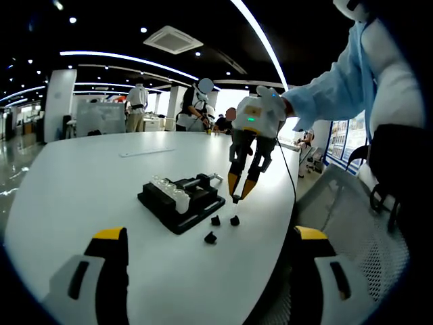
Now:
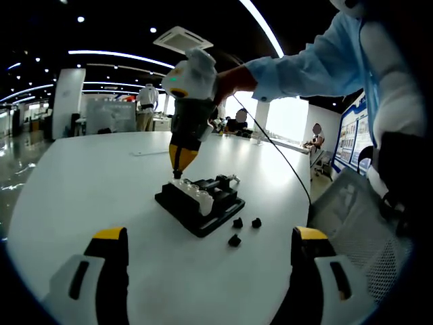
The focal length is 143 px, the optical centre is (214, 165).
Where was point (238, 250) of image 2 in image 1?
[215, 247]
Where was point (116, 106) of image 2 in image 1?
[106, 107]
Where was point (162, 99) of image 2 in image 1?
[152, 99]
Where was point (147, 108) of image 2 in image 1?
[137, 109]
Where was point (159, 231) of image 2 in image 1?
[140, 229]
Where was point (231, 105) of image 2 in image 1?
[222, 104]
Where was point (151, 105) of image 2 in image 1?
[142, 106]
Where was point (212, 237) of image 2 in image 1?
[190, 234]
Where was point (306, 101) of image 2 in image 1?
hidden
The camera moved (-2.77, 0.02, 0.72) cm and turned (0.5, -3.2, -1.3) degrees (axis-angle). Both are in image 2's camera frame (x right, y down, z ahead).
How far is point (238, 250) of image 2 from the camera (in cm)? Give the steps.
In image 1: (215, 247)
Lens distortion: too large to triangulate
Depth by eye ≈ 18.4 cm
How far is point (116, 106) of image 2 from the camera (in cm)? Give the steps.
In image 1: (106, 107)
Lens distortion: too large to triangulate
Depth by eye ≈ 89.8 cm
